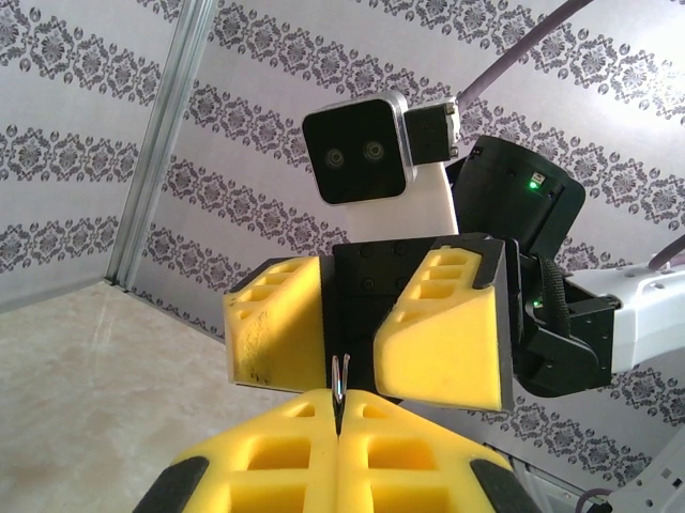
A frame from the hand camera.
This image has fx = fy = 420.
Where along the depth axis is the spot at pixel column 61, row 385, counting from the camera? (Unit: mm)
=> 471
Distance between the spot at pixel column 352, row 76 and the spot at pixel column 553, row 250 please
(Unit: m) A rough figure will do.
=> 0.51
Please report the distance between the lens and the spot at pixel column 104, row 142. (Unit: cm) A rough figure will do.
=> 64
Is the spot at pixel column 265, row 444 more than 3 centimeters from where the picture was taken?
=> yes
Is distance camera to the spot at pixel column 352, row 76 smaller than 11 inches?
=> no
